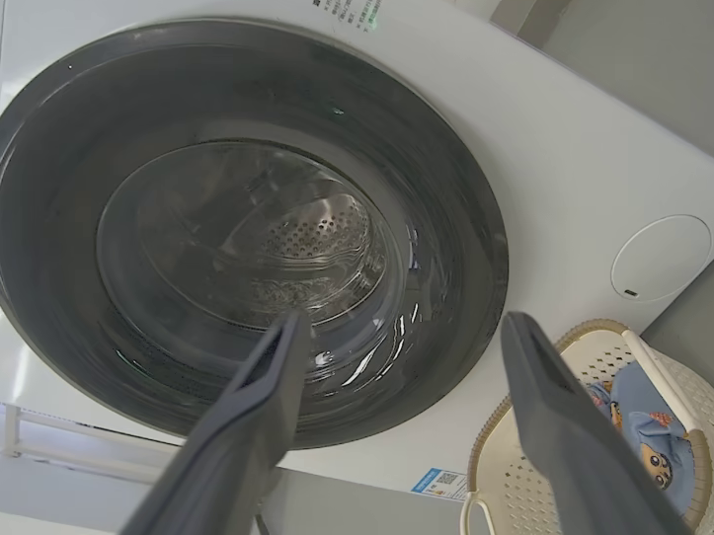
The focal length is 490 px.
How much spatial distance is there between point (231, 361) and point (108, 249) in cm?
17.6

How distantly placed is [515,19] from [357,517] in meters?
1.158

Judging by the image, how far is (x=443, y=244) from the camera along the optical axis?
423mm

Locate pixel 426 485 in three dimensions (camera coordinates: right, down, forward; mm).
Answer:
(97, 306, 692)

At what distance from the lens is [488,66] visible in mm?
367

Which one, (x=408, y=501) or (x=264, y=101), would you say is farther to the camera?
(x=408, y=501)

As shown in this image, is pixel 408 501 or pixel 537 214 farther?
pixel 408 501

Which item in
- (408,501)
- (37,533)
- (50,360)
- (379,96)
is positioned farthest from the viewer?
(37,533)

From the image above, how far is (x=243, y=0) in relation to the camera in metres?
0.341

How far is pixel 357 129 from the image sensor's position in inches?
14.24

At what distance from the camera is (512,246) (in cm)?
46.5

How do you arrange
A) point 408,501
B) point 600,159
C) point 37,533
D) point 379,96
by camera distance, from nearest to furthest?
point 379,96, point 600,159, point 408,501, point 37,533

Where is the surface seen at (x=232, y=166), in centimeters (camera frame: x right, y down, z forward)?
(-11.6, -9.5, 45.8)

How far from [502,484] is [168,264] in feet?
1.485

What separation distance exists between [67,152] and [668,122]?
0.688 metres

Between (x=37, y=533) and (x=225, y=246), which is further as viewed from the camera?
(x=37, y=533)

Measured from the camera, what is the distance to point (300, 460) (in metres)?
0.642

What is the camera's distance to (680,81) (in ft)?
2.027

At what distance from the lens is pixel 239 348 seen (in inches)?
22.21

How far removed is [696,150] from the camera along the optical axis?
1.352 ft

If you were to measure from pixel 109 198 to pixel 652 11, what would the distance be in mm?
816

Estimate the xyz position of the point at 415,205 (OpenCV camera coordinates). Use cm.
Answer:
(4.8, -5.2, 40.4)

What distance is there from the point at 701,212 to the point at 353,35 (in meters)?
0.369
